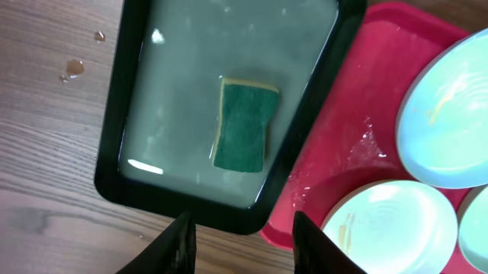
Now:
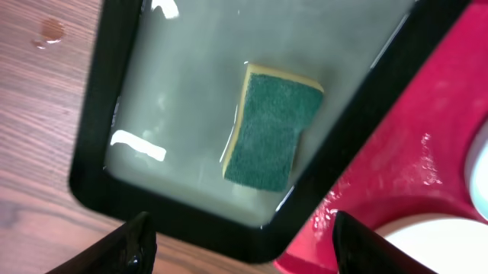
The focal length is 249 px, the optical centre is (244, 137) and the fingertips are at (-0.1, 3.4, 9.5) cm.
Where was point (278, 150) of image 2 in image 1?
[251, 139]
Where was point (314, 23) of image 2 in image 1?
[266, 43]
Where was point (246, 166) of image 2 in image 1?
[229, 154]
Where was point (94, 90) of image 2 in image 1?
[111, 106]
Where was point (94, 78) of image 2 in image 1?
[111, 98]
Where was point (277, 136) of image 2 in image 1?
[248, 129]
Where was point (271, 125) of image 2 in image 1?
[243, 121]
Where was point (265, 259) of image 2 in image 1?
[253, 231]
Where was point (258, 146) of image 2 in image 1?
[235, 138]
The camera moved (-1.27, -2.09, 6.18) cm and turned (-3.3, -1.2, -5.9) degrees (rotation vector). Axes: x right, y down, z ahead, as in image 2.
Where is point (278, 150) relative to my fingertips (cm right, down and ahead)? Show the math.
Match in image 1: (251, 139)
Lens distortion: small
With the camera's turn undone = (251, 139) rotated by (3.3, 1.2, 5.9) degrees = (257, 126)
Disparity in y = 126 - 150 = -24 px
Pixels from centre = 126 - 137 = -11 px
Depth = (focal length · move down - pixels from centre · move ahead) / disparity = (249 · (-2.09) - (-11) · 6.18) / (-24) = (-520.41 - (-67.98)) / (-24) = -452.43 / (-24) = 18.9 cm
Right of the camera = (x - centre x) · depth / focal length = (278 - 244) · 18.9 / 249 = 2.6 cm
Down from the camera = (y - centre y) · depth / focal length = (150 - 137) · 18.9 / 249 = 1.0 cm
Offset = (right, down, depth) - fingertips = (2.6, 1.0, 18.9) - (-0.1, 3.4, 9.5) = (2.7, -2.4, 9.4) cm
Is that point where the fingertips would close? no
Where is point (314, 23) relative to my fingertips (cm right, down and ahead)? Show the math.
Match in image 1: (266, 43)
Lens distortion: small
With the camera's turn undone = (266, 43) rotated by (3.3, 1.2, 5.9) degrees = (282, 29)
Disparity in x = 282 - 314 = -32 px
Pixels from centre = 282 - 244 = 38 px
Depth = (focal length · move right - pixels from centre · move ahead) / disparity = (249 · (-1.27) - 38 · 6.18) / (-32) = (-316.23 - 234.84) / (-32) = -551.07 / (-32) = 17.2 cm
Right of the camera = (x - centre x) · depth / focal length = (314 - 244) · 17.2 / 249 = 4.8 cm
Down from the camera = (y - centre y) · depth / focal length = (23 - 137) · 17.2 / 249 = -7.9 cm
Offset = (right, down, depth) - fingertips = (4.8, -7.9, 17.2) - (-0.1, 3.4, 9.5) = (4.9, -11.3, 7.7) cm
Is that point where the fingertips would close? no
